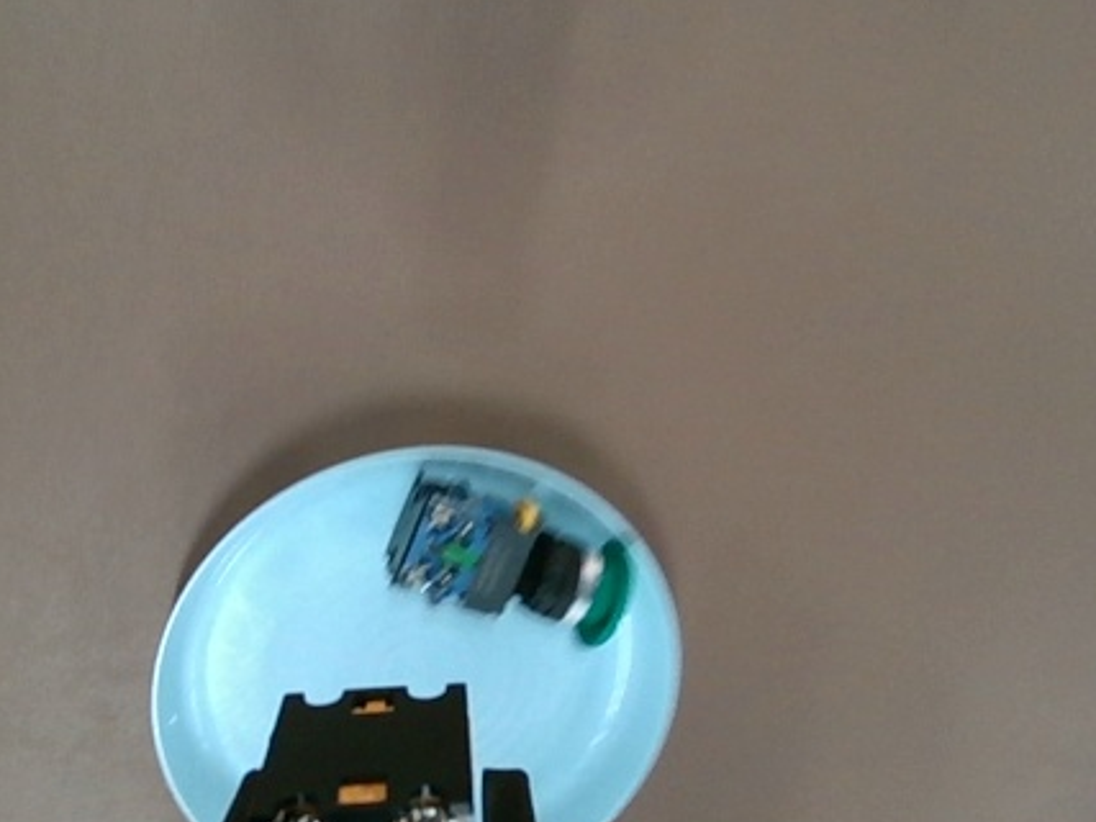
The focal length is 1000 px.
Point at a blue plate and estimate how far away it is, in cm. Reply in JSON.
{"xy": [291, 607], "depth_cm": 34.5}
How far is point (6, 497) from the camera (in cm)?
32.0
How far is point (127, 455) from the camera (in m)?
0.322
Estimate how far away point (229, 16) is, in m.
0.288
